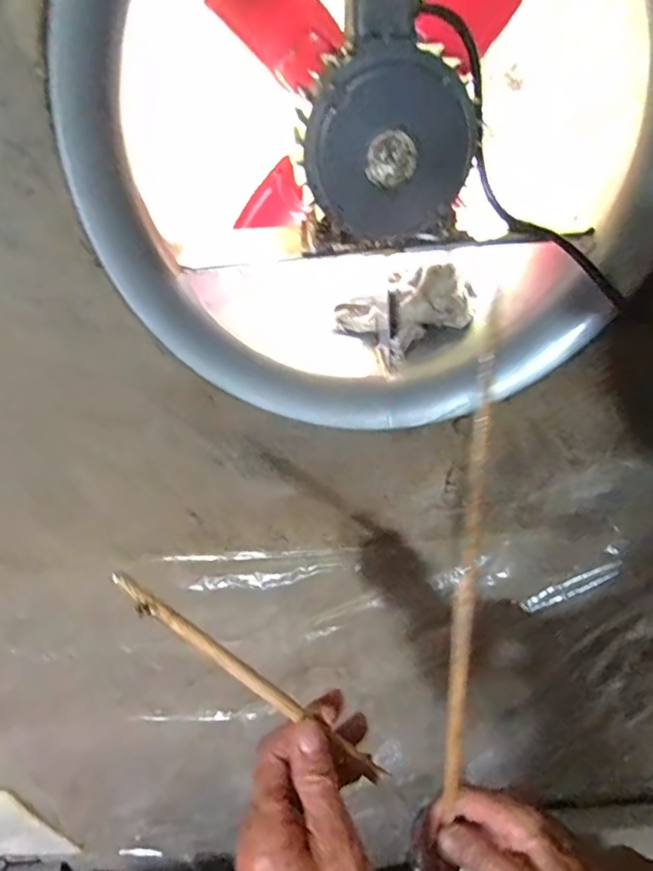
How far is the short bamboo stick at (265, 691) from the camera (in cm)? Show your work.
Opposite edges: (111, 578), (383, 777)
True size ~ 18.8 cm
Apparent size = sqrt((383 - 111)**2 + (777 - 578)**2) = 337 px
Focal length ~ 530 px
Distance = focal length * true size / apparent size = 530 * 18.8 / 337 = 29.6 cm
